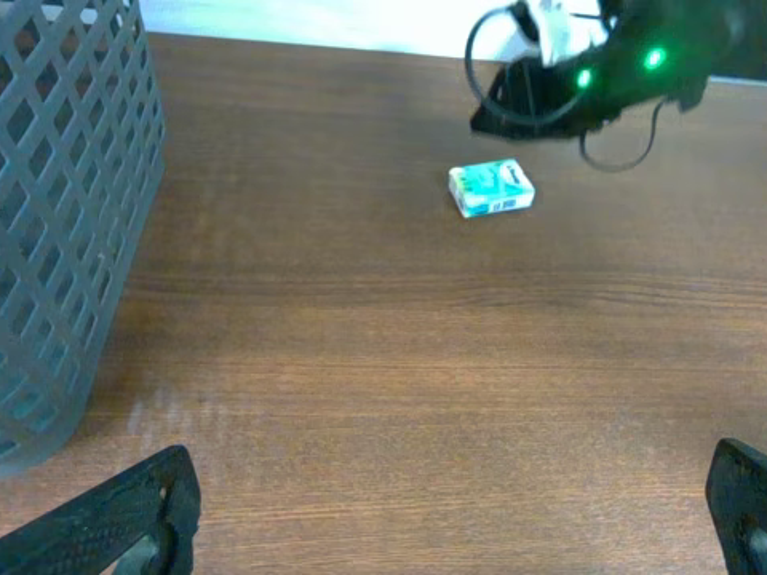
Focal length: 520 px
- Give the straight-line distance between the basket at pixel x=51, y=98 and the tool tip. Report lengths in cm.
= 31.5
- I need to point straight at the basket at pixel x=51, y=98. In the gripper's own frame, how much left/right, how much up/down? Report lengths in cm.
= left: 21.8 / up: 4.3
